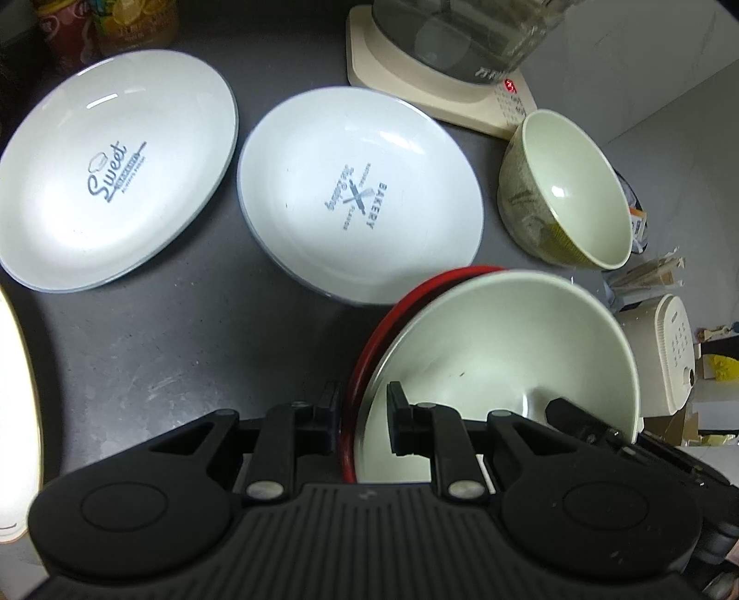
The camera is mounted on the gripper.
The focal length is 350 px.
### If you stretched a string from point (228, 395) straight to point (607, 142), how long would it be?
~40.6 in

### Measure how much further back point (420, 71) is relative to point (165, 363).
~2.1 in

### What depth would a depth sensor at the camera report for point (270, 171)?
~8.3 in

